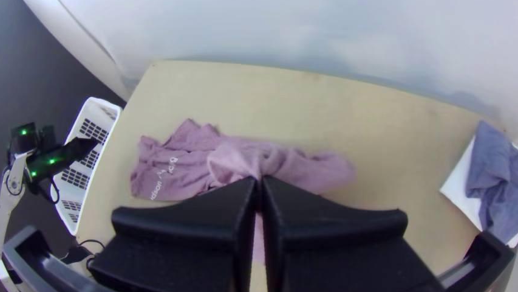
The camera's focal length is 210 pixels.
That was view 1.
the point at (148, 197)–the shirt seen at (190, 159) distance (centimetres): 15.5
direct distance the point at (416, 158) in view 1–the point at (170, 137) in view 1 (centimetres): 56.7
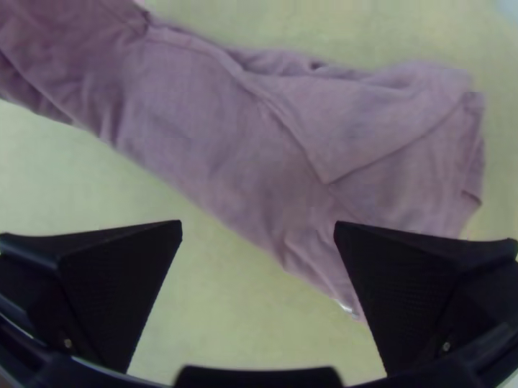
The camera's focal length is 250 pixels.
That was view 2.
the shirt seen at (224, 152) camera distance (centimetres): 16.9
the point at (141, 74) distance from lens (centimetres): 17.3
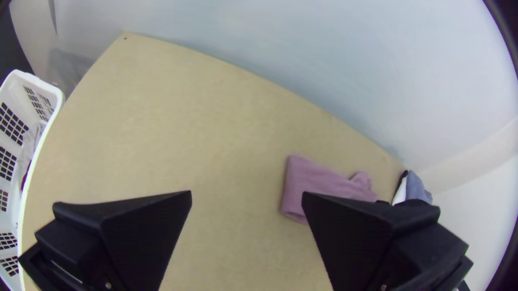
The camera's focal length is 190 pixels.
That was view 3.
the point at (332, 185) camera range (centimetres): 39.3
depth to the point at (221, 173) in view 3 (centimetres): 31.6
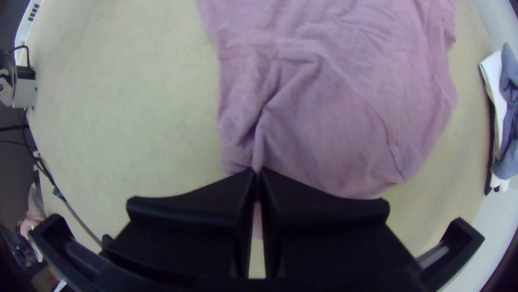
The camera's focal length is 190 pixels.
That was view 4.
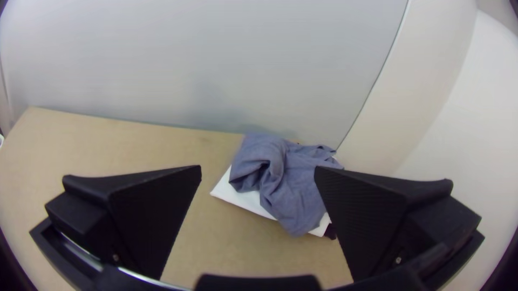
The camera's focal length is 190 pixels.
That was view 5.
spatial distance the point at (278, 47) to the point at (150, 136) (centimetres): 43.1
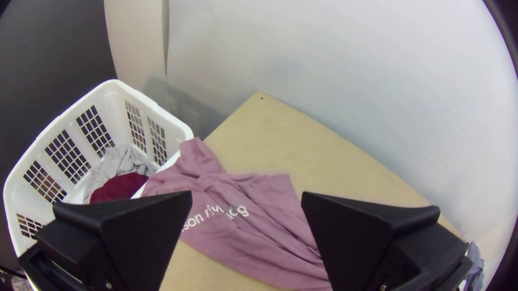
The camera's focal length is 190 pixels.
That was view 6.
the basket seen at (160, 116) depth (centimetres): 39.3
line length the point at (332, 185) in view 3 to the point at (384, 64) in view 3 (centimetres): 32.4
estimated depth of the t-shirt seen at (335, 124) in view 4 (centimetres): 12.6
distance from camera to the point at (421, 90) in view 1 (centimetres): 41.1
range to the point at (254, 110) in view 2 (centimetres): 16.5
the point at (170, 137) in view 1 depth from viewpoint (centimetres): 50.3
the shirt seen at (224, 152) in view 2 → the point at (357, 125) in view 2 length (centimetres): 9.4
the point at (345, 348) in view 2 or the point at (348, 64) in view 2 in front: point at (348, 64) in view 2
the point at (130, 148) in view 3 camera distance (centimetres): 27.0
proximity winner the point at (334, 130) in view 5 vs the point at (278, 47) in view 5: point at (278, 47) in view 5
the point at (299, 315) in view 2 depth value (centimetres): 18.7
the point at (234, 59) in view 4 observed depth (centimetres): 12.3
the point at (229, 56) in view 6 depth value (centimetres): 46.8
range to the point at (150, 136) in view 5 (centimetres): 45.0
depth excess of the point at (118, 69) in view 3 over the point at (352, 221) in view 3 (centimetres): 24.3
